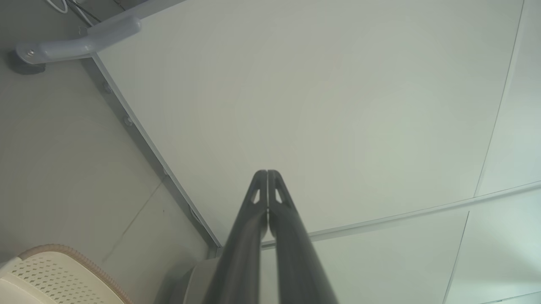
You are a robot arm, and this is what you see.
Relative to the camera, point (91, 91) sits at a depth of 62.8 cm.
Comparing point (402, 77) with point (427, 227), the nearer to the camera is point (402, 77).
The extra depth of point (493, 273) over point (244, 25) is 61.9 cm.
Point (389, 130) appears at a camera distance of 69.3 cm.
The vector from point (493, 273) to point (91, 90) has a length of 216.7 cm.
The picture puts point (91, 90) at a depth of 62.6 cm.
